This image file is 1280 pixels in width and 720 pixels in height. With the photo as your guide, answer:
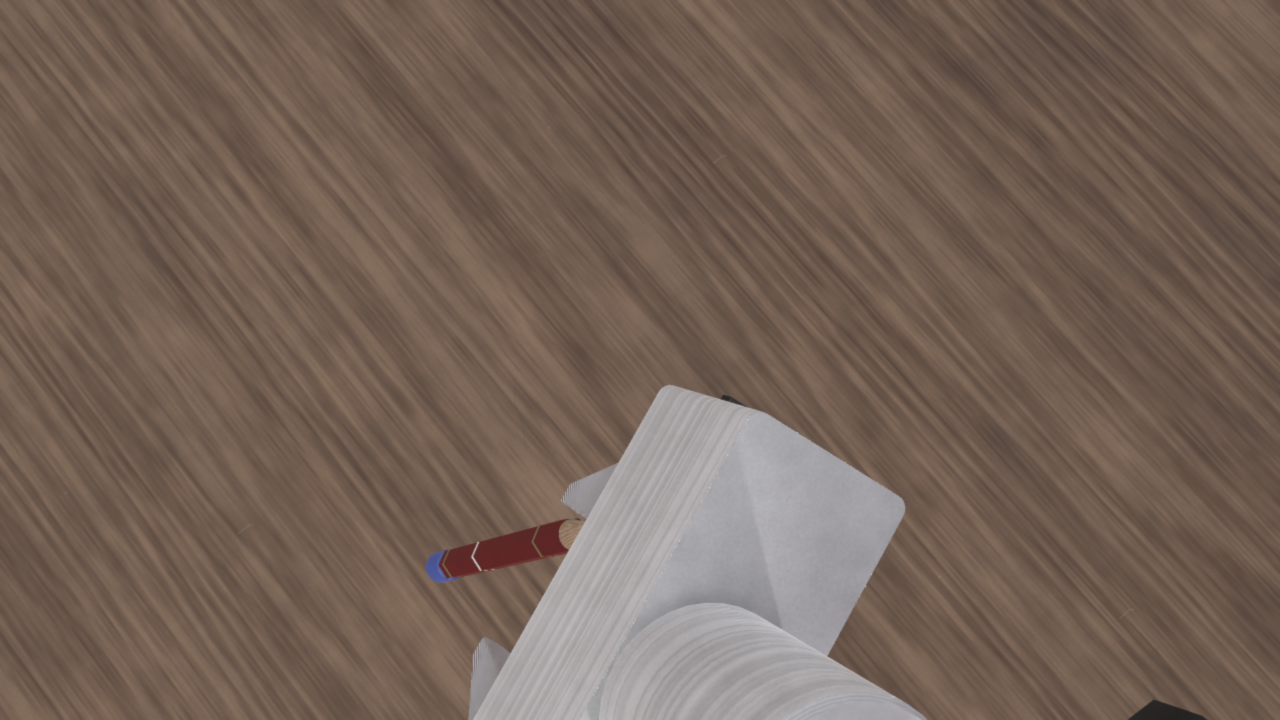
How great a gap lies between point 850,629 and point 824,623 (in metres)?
0.447

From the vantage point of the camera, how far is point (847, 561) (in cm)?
33.5

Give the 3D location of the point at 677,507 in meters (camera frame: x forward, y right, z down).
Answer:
(0.330, 0.008, 0.032)

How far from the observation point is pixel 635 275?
0.816 m

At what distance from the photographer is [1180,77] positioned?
0.846 metres

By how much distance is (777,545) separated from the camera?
329 millimetres

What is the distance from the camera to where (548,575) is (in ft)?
2.547

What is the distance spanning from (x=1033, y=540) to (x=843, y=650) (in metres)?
0.113

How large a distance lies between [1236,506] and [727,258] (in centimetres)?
29.2

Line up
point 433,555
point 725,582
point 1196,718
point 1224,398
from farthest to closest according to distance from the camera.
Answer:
1. point 1224,398
2. point 433,555
3. point 725,582
4. point 1196,718

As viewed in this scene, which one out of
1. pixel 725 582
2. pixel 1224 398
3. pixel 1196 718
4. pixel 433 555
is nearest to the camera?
pixel 1196 718

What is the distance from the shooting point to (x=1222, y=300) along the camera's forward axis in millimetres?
814

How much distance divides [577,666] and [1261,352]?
0.590m

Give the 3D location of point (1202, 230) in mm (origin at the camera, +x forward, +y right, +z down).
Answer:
(824, 303, -70)

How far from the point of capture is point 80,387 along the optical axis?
800mm

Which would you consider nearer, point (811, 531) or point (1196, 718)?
point (1196, 718)

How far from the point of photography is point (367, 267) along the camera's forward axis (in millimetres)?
817

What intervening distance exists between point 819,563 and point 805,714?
0.253 ft

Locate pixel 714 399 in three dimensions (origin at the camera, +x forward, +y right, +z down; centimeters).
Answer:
(34.6, 1.7, 0.9)

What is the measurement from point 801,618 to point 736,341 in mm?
480

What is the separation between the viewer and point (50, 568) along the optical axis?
77.7 cm

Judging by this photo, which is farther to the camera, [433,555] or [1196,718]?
[433,555]

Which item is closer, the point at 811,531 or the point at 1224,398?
the point at 811,531
